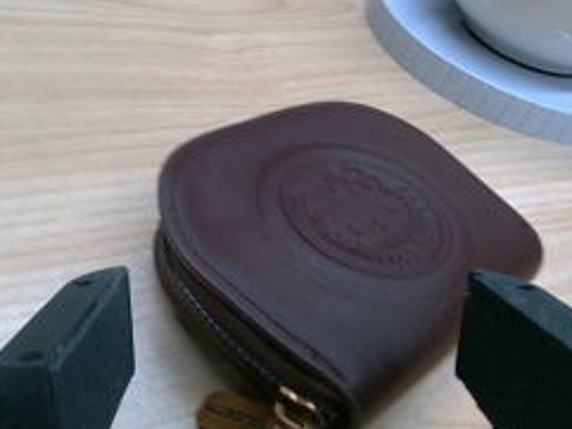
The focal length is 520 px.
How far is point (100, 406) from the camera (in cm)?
8.1
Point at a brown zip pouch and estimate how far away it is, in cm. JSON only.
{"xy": [333, 223], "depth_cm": 13.5}
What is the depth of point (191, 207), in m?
0.127
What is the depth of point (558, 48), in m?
0.232
